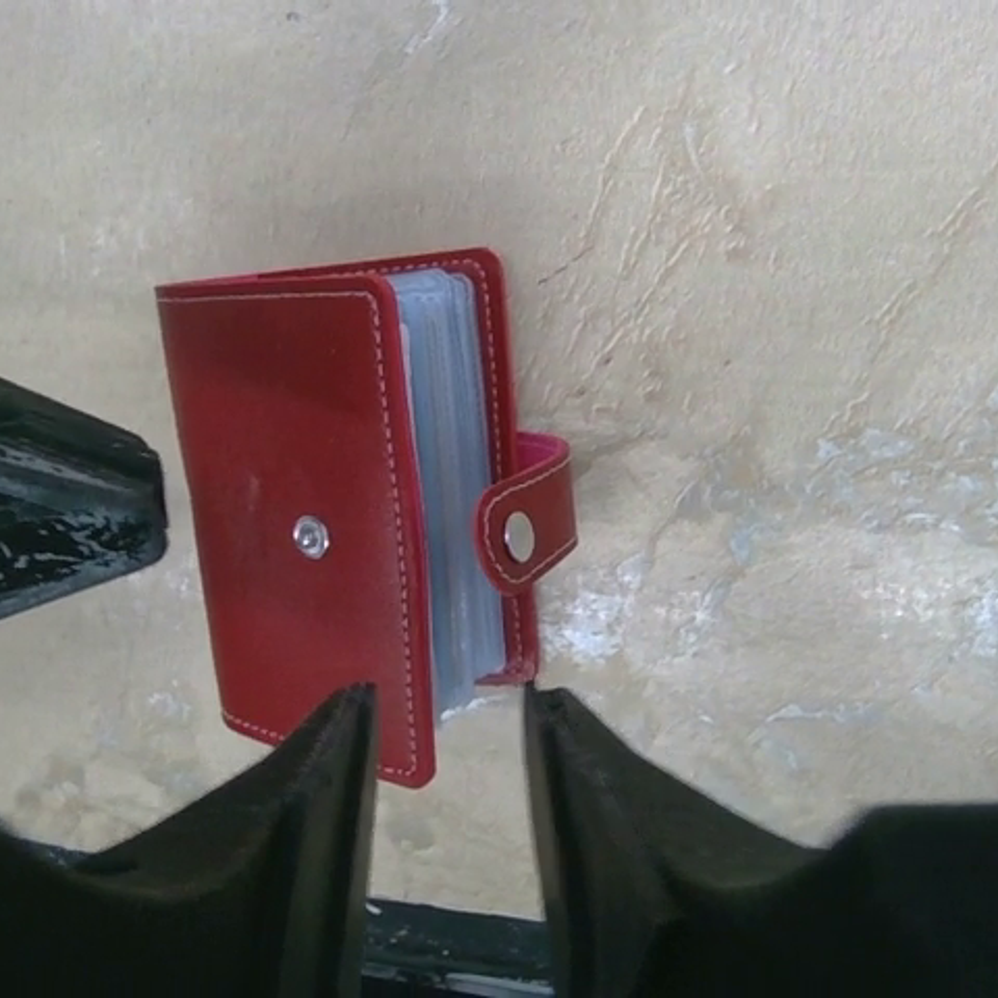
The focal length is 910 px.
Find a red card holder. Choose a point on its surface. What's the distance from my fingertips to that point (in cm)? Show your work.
Where the fingertips would meet: pixel (451, 732), depth ~ 14.6 cm
Red card holder: pixel (281, 342), depth ~ 17.6 cm
Ahead = object depth - fingertip depth = 17.6 - 14.6 = 3.0 cm
Right of the fingertips ~ -3.4 cm
Down from the fingertips ~ -6.9 cm
Straight-line distance = sqrt(ahead**2 + right**2 + down**2) = sqrt(3.0**2 + (-3.4)**2 + (-6.9)**2) = 8.3 cm
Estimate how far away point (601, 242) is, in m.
0.196
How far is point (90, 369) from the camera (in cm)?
23.1
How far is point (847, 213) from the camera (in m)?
0.185
